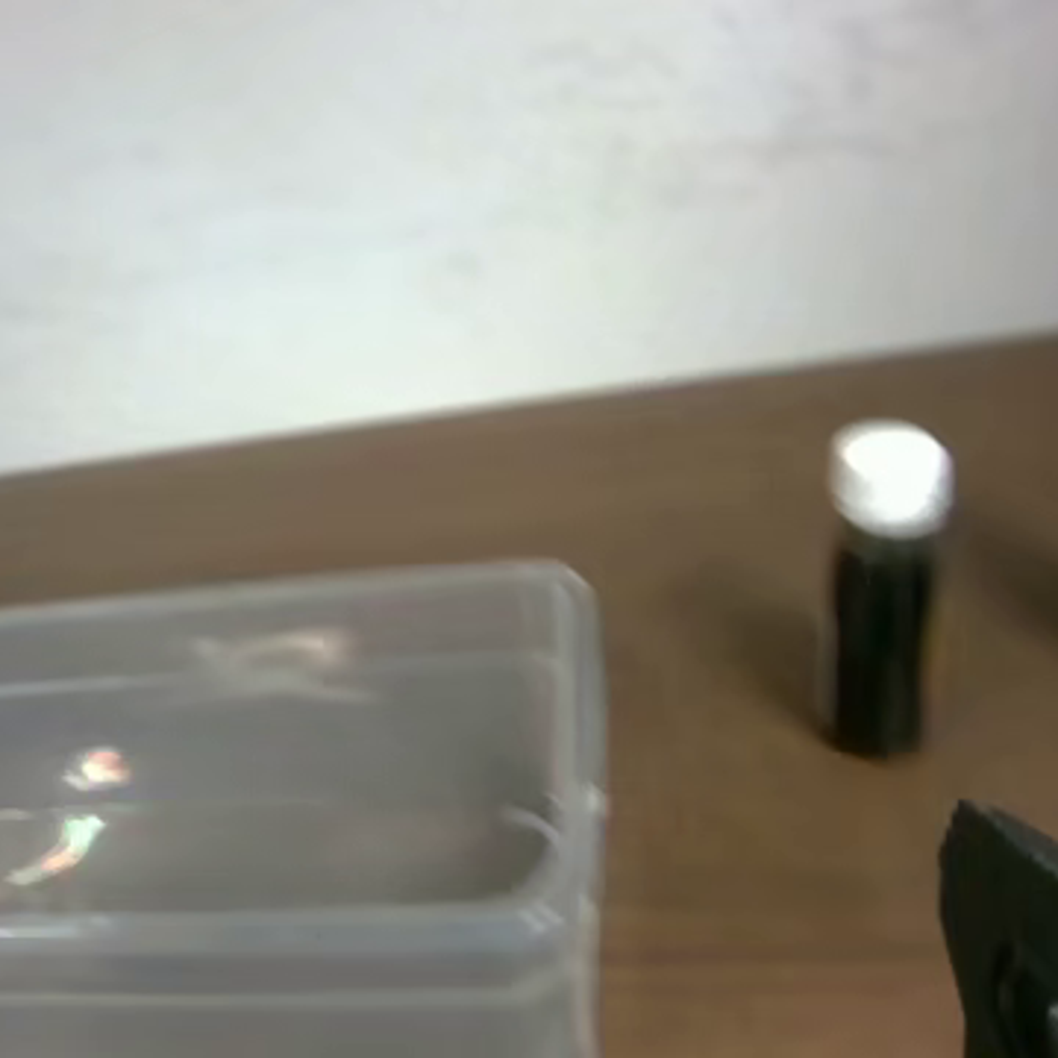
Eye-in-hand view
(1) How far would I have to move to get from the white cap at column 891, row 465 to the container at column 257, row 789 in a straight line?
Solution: 25.3 centimeters.
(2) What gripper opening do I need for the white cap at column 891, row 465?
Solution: 3.4 centimeters.
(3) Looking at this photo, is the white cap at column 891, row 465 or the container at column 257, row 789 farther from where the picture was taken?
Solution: The container.
